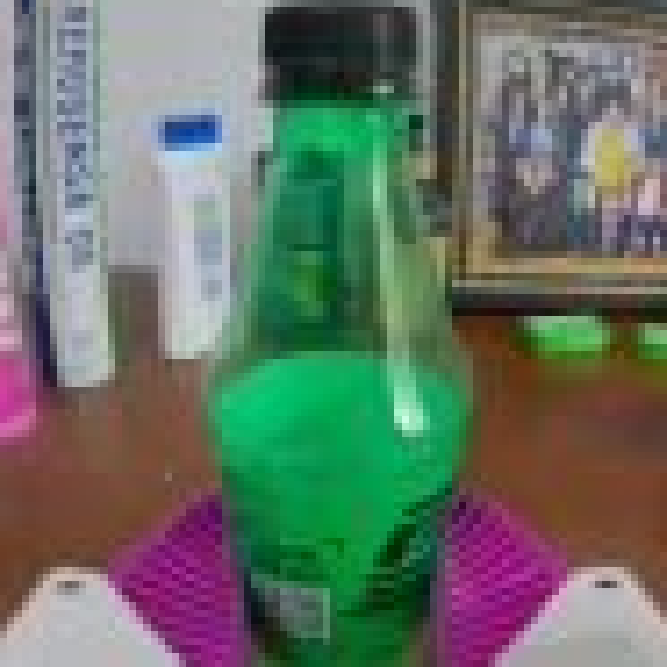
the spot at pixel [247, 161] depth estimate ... 26.9 inches.
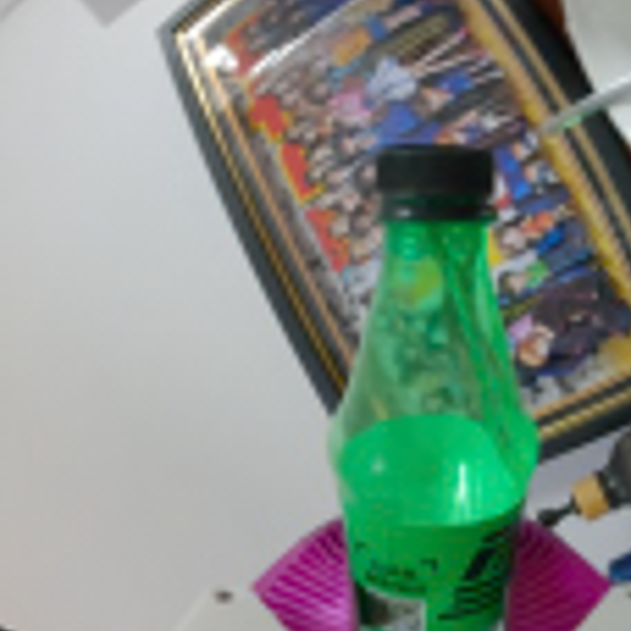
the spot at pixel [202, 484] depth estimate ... 23.8 inches.
